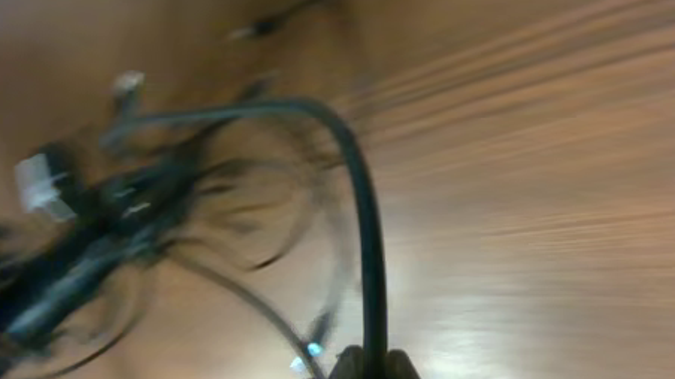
Say whether the spot at pixel (299, 35) sits closer to the lens than the spot at pixel (259, 142) does.
Options: Yes | No
-> Yes
Work out how far the spot at pixel (330, 339) is from the camera's viewpoint.
Options: 2085 mm | 949 mm | 4580 mm | 432 mm
-> 432 mm
Find the depth of the spot at pixel (375, 102).
Options: 303 mm | 947 mm | 536 mm
-> 303 mm
So how far away from us is the spot at pixel (127, 212) in this picture?
Options: 120 mm | 440 mm | 230 mm | 840 mm
-> 440 mm
Any idea how far the spot at pixel (184, 232) is from the spot at pixel (330, 339)?
Options: 127 mm | 215 mm | 365 mm
-> 215 mm
The spot at pixel (184, 232): more than 400 mm from the lens or not?
Options: Yes | No
-> Yes
Check whether the distance from the camera to the spot at pixel (196, 318) exceeds 350 mm.
Options: Yes | No
-> Yes
